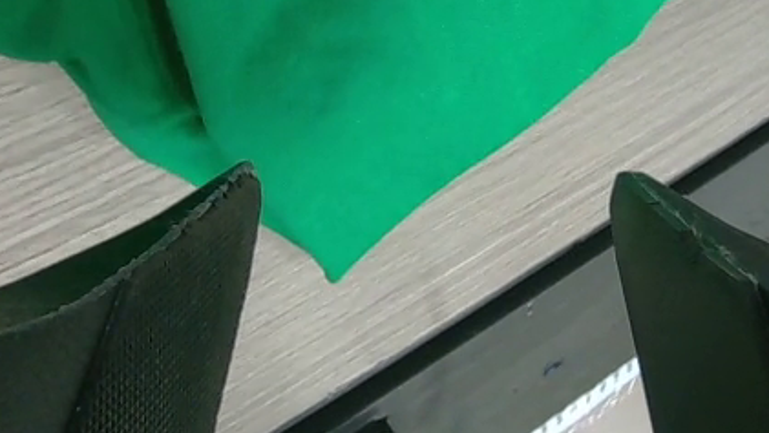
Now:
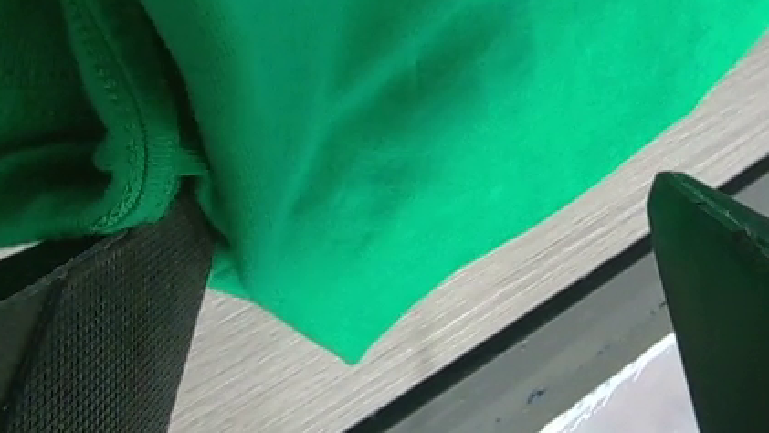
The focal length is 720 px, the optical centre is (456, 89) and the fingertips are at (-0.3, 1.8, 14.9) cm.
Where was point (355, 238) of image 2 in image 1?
[309, 106]
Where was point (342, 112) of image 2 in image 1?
out of view
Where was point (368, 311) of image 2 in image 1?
[340, 211]
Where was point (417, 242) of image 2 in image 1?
[376, 134]
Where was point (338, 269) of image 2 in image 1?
[295, 134]
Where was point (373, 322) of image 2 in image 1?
[351, 233]
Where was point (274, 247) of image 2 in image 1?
[226, 92]
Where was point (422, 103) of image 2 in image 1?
out of view
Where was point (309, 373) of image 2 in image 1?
[313, 306]
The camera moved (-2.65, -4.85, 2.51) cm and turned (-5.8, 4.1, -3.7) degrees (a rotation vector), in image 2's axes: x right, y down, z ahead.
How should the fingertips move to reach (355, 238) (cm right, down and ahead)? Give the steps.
In image 1: (309, 106)
Lens distortion: small
Corrected for the turn = (309, 106) rotated by (5.8, -4.1, 3.7) degrees = (255, 21)
Disparity in y = 21 - 238 = -217 px
Pixels from centre = 21 - 89 = -68 px
Depth = (focal length * move down - pixels from centre * move ahead) / disparity = (720 * (-4.85) - (-68) * 2.51) / (-217) = (-3492 - (-170.68)) / (-217) = -3321.32 / (-217) = 15.3 cm
Right of the camera = (x - centre x) * depth / focal length = (355 - 456) * 15.3 / 720 = -2.1 cm
Down from the camera = (y - centre y) * depth / focal length = (238 - 89) * 15.3 / 720 = 3.2 cm
From the fingertips = (right, down, depth) - fingertips = (-2.1, 3.2, 15.3) - (-0.3, 1.8, 14.9) = (-1.8, 1.4, 0.4) cm
Would closing now pinch that exact spot? maybe
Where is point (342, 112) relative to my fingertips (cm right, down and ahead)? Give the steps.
In image 1: out of view, so can't triangulate
Depth by eye ~ 13.9 cm
Right of the camera = (x - centre x) * depth / focal length = (342 - 456) * 13.9 / 720 = -2.2 cm
Down from the camera = (y - centre y) * depth / focal length = (112 - 89) * 13.9 / 720 = 0.4 cm
From the fingertips = (right, down, depth) - fingertips = (-2.2, 0.4, 13.9) - (-0.3, 1.8, 14.9) = (-1.9, -1.4, -1.0) cm
Would closing now pinch that exact spot? maybe
